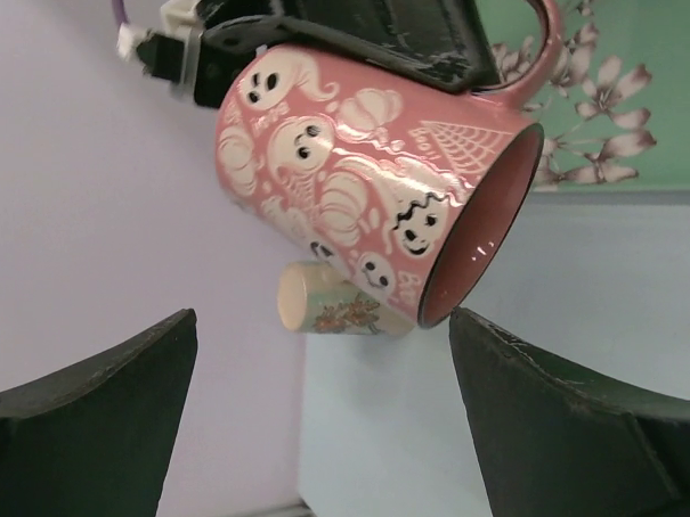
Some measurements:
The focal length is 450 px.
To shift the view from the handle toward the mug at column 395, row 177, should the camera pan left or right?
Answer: Left.
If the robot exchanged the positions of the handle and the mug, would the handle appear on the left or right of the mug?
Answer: Left.
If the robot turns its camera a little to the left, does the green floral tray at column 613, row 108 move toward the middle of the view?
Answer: No.
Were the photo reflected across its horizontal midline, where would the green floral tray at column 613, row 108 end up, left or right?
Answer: Right.
